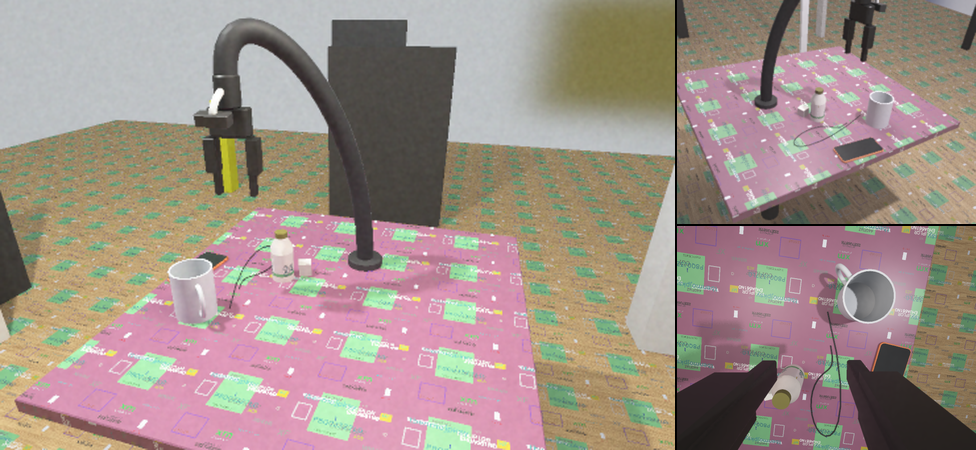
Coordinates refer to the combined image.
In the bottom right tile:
Q1. Need the farther of the mug @ (865,295) and the bottle @ (787,386) from the camera.
A1. The mug

Q2. Find the distance between the spot at (678,340) and the camera.
A2. About 39.6 cm

Q3. If I'm looking through this camera, how far away is the spot at (712,316)?
A3. About 39.1 cm

Q4. How far does the camera sit from the spot at (707,257)?
A4. About 37.2 cm

Q5. Assess if the spot at (708,369) is at a larger distance from the camera than the spot at (939,277).
A5. Nope

